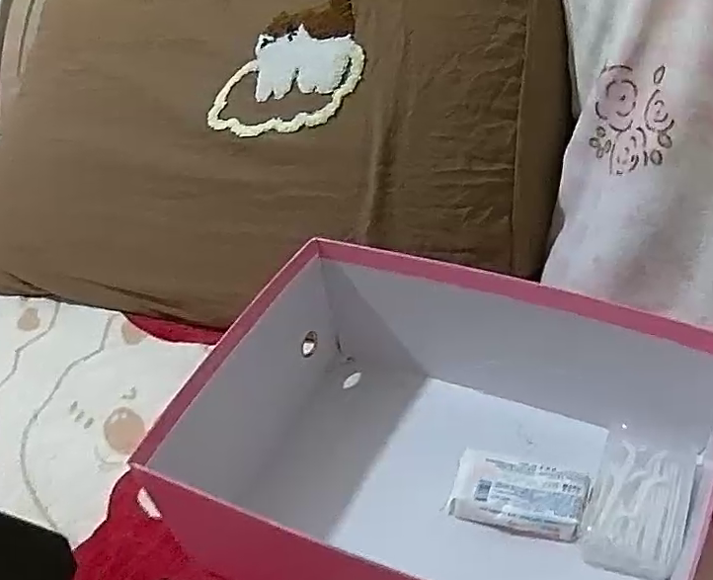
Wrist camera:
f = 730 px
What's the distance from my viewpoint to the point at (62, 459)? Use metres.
0.526 metres
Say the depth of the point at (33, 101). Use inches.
28.8 inches
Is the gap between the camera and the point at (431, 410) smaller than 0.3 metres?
Nope
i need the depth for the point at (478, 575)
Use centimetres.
40.1 centimetres
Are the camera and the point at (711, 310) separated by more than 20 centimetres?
Yep
